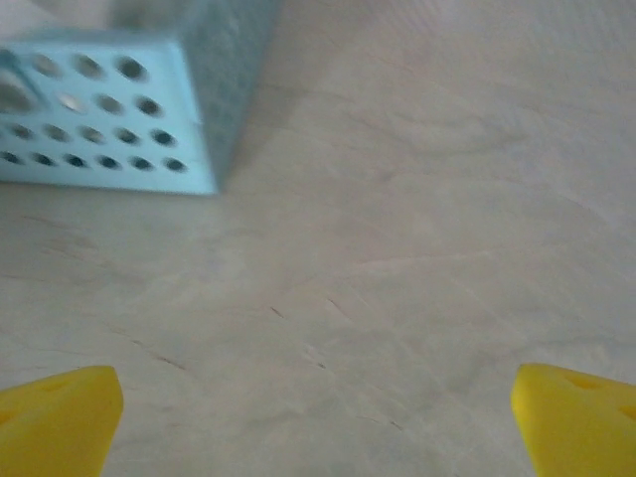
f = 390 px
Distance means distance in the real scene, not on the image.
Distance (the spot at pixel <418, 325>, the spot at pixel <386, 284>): 2.1 cm
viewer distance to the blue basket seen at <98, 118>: 14.3 cm
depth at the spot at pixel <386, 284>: 16.1 cm
